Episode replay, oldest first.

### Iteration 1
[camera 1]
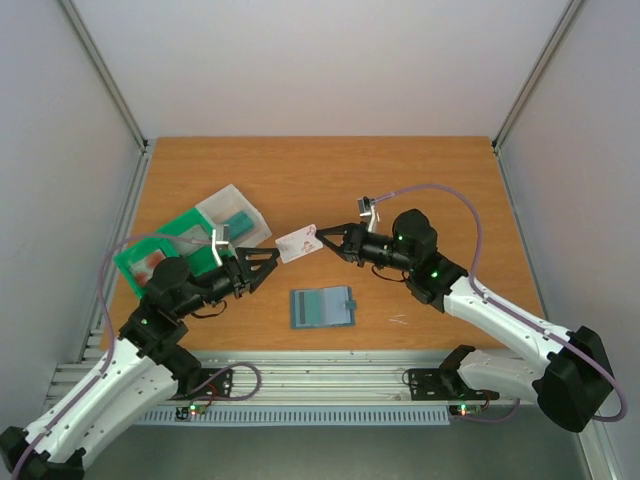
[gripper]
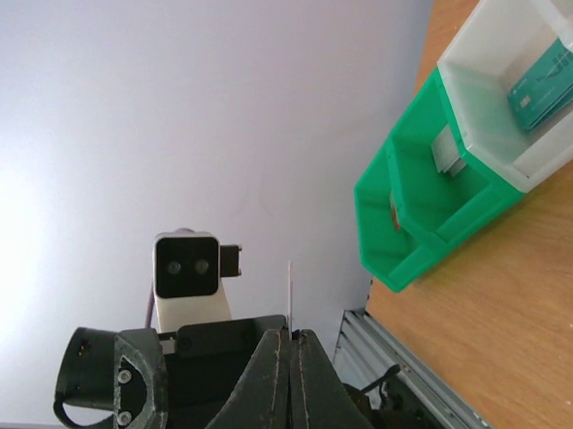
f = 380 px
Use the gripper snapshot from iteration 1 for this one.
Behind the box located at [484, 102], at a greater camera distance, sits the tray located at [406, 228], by 62 millimeters.

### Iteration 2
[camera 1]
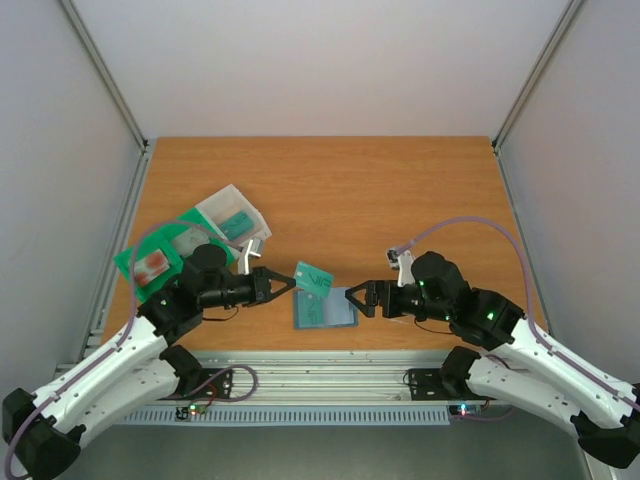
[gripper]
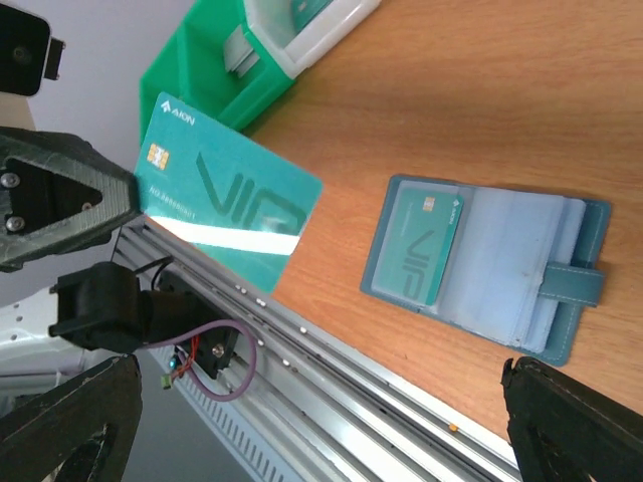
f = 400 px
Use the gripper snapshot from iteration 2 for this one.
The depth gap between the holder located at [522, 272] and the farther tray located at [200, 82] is 247 millimeters.
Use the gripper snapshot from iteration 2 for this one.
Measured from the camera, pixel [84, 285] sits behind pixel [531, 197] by 156 millimeters.
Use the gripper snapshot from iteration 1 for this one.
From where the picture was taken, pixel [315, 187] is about 707 millimeters away.
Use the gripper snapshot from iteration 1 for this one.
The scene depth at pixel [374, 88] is 700 millimeters.
